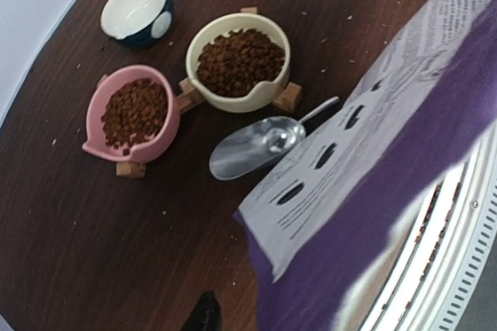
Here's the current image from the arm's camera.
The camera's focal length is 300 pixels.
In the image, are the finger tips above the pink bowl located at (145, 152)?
No.
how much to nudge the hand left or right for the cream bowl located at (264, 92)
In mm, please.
Approximately 24 mm right.
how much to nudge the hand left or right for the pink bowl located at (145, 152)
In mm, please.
Approximately 113 mm left.
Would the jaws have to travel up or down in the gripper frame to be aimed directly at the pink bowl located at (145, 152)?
Shift down.
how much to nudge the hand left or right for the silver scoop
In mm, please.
Approximately 15 mm right.
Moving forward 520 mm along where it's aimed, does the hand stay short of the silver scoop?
no
